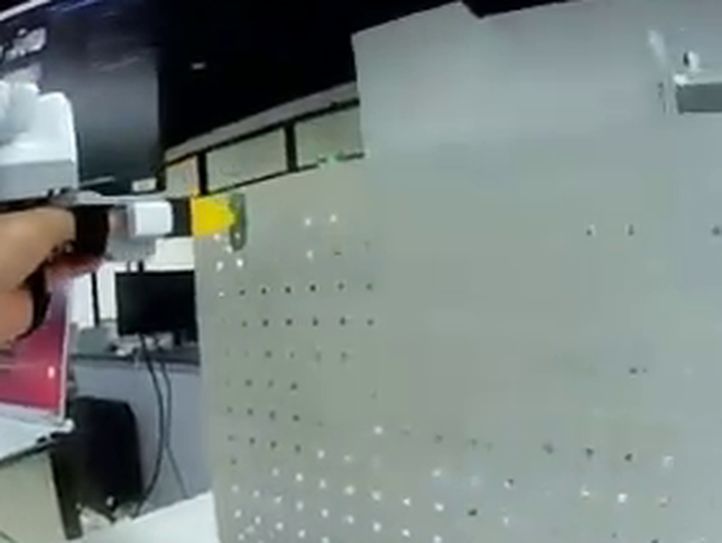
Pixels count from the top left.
depth from camera for the point at (292, 98)
Reply in plain English.

It's roughly 13 feet from the lens.

Along the viewing direction, how far away is the point at (42, 449)? Reply in plain English.

Its depth is about 2 feet.

How much further from the lens than the point at (128, 386) is the point at (179, 138)? Reply in plain English.

by 7 feet

Which is farther away in this picture, the point at (228, 126) or the point at (322, 360)? Reply in plain English.

The point at (228, 126) is further.

